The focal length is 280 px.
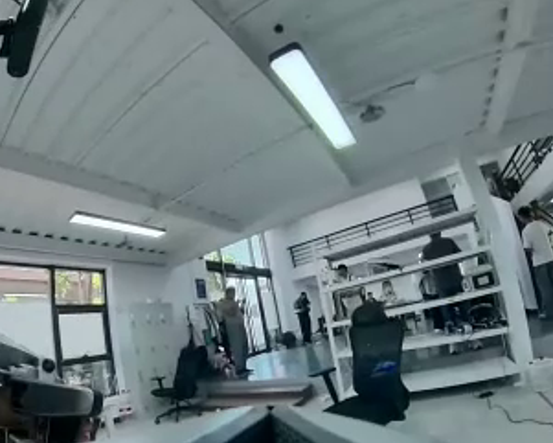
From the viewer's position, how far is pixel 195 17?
1.277 metres

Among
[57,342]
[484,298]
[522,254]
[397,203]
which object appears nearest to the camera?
[484,298]

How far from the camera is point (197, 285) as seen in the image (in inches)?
212.95

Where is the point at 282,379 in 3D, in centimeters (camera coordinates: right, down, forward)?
(9.5, 233.4, 369.5)

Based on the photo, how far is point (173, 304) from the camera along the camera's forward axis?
195.95 inches

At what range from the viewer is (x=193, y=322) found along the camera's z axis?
4.957 m

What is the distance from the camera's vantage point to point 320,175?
3.545m

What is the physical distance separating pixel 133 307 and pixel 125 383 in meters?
1.219

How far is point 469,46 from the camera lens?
1888 mm

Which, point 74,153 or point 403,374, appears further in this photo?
point 403,374

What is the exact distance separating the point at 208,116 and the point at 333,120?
1008 millimetres

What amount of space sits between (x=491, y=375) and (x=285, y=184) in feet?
10.433

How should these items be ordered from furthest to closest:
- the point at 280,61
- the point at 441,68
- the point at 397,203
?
the point at 397,203 > the point at 441,68 > the point at 280,61

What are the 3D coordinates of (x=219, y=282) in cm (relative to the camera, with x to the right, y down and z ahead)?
(-113.8, 119.6, 535.4)

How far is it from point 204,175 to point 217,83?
4.135ft

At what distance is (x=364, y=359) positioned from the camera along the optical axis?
6.106ft

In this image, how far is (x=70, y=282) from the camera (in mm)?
3719

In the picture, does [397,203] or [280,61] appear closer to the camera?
[280,61]

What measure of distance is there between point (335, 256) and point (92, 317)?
12.847ft

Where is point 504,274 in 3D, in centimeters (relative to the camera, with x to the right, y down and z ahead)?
(248.8, 49.1, 251.6)

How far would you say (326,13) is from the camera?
5.230 ft

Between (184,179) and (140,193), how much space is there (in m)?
0.529

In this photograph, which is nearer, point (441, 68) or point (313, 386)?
point (441, 68)
